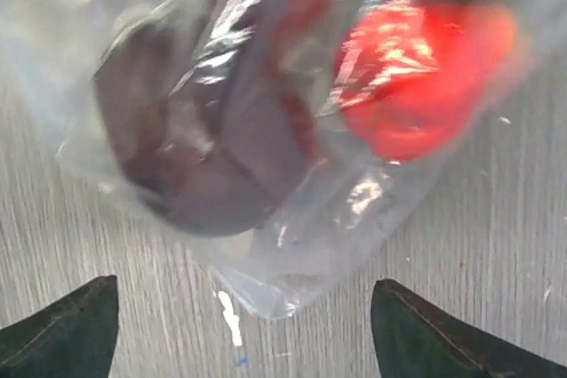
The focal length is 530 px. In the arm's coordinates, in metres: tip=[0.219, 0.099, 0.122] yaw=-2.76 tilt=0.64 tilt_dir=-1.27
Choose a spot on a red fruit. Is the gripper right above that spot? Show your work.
Red fruit: pixel (419, 60)
Spot straight below the gripper: (236, 242)
Error right in the picture ≈ 0.066 m
Error up in the picture ≈ 0.066 m
Picture right, in the arm's axes = (cos(yaw), sin(yaw)) = (cos(-2.76), sin(-2.76)) = (-0.928, -0.372)
Picture up, in the arm's axes = (-sin(yaw), cos(yaw)) = (0.372, -0.928)
Move = error right * picture right + error up * picture up = 0.066 * (-0.928, -0.372) + 0.066 * (0.372, -0.928) = (-0.037, -0.086) m
Target = tip + move = (0.219, 0.099) + (-0.037, -0.086) = (0.182, 0.013) m
Length of the move = sqrt((-0.037)^2 + (-0.086)^2) = 0.094 m
Lined up (within 0.02 m)? 0.094 >= 0.02, so no
